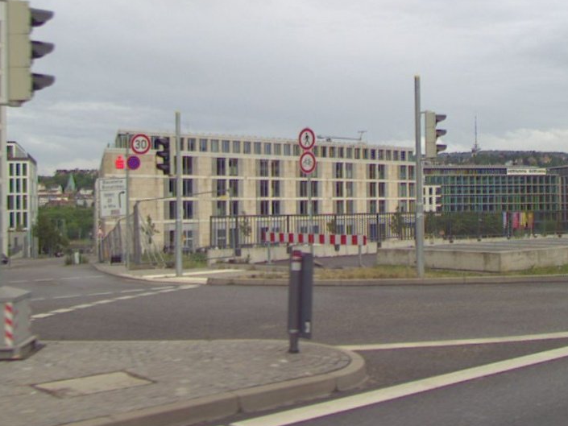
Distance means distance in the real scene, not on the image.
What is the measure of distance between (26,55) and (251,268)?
1433cm

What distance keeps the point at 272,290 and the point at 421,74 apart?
5.33 metres

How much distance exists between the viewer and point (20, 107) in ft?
23.9

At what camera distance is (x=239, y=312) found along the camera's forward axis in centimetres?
1132

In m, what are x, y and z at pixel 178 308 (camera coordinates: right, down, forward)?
(-1.59, 1.39, 12.06)

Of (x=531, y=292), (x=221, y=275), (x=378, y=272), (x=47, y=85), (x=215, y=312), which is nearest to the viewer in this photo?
(x=47, y=85)

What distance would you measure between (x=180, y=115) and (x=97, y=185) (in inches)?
590

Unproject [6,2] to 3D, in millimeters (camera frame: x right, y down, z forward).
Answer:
(-2557, -1858, 7246)

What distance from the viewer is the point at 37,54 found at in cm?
730

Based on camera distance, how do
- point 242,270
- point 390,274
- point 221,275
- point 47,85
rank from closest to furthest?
point 47,85, point 390,274, point 221,275, point 242,270

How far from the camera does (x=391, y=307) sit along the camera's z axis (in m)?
11.7

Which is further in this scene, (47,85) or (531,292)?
(531,292)

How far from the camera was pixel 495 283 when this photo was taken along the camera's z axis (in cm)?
1503

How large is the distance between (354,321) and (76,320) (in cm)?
381

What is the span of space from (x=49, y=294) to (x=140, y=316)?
191 inches

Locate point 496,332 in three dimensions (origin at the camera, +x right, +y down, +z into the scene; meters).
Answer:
(2.43, 1.32, 9.24)

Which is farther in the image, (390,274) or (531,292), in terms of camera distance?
(390,274)

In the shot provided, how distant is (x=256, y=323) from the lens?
33.3ft

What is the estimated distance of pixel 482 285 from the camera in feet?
48.4

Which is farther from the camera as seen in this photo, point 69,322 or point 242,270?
point 242,270

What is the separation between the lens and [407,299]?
1257 centimetres

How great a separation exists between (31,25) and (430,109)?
10288mm

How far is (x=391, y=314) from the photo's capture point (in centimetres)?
1076
